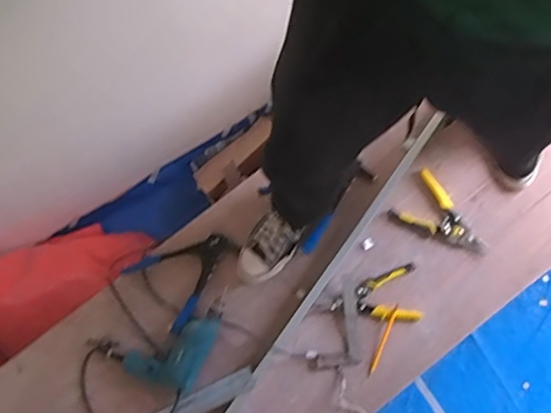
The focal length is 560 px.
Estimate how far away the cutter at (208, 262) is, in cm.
128.6
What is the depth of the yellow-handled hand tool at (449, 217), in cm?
131.3
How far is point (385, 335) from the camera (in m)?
1.251
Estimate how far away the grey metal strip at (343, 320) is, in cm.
127.1
